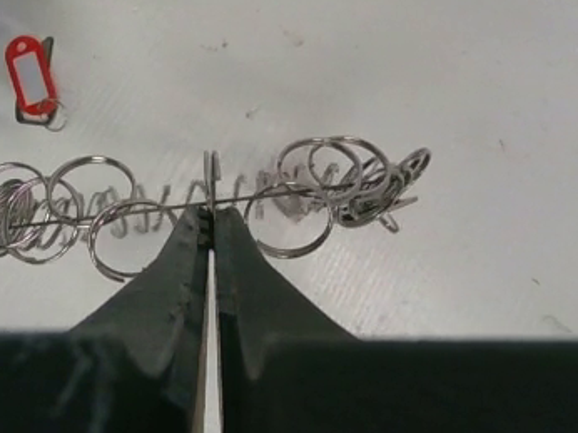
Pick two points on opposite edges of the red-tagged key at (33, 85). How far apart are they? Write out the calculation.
Real size ≈ 4.9 cm
Edges: (22, 35), (40, 115)
Size in pixels = sqrt((40 - 22)^2 + (115 - 35)^2) = 82 px
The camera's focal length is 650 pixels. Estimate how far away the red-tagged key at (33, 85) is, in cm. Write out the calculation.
Depth = focal length * real size / size in pixels = 650 * 4.9 / 82 = 38.8 cm
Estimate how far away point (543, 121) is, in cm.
35.7
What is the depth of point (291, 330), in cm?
8.1
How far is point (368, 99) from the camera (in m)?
0.364
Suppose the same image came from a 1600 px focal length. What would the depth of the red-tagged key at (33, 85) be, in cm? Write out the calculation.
Depth = focal length * real size / size in pixels = 1600 * 4.9 / 82 = 95.6 cm
